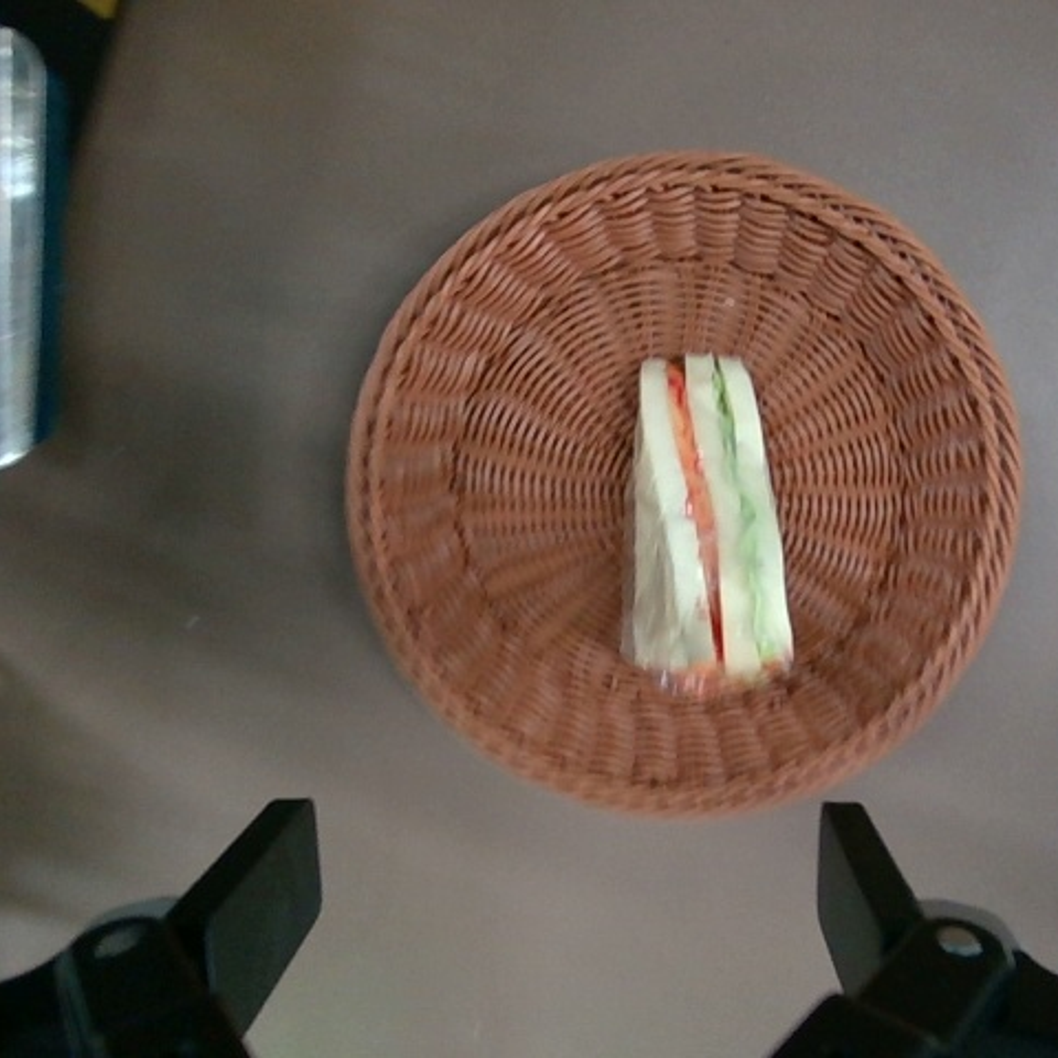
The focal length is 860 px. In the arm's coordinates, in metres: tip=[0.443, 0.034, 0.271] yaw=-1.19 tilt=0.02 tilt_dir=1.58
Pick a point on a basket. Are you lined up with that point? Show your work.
Basket: at (455, 441)
Going straight down, the gripper lands at: (619, 565)
Gap right in the image ≈ -0.079 m
Gap up in the image ≈ 0.061 m
Image right, in the arm's axes = (cos(yaw), sin(yaw)) = (cos(-1.19), sin(-1.19)) = (0.372, -0.928)
Image up, in the arm's axes = (-sin(yaw), cos(yaw)) = (0.928, 0.372)
Move = gap right × image right + gap up × image up = -0.079 × (0.372, -0.928) + 0.061 × (0.928, 0.372) = (0.027, 0.096) m
Target = tip + move = (0.443, 0.034) + (0.027, 0.096) = (0.470, 0.130) m
Length of the move = √(0.027² + 0.096²) = 0.100 m
Lined up (within 0.02 m)? 0.100 ≥ 0.02, so no
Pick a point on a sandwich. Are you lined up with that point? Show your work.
Sandwich: at (706, 516)
Going straight down, the gripper lands at: (619, 565)
Gap right in the image ≈ 0.037 m
Gap up in the image ≈ 0.033 m
Image right, in the arm's axes = (cos(yaw), sin(yaw)) = (cos(-1.19), sin(-1.19)) = (0.372, -0.928)
Image up, in the arm's axes = (-sin(yaw), cos(yaw)) = (0.928, 0.372)
Move = gap right × image right + gap up × image up = 0.037 × (0.372, -0.928) + 0.033 × (0.928, 0.372) = (0.044, -0.022) m
Target = tip + move = (0.443, 0.034) + (0.044, -0.022) = (0.487, 0.012) m
Length of the move = √(0.044² + (-0.022)²) = 0.049 m
Lined up (within 0.02 m)? 0.049 ≥ 0.02, so no
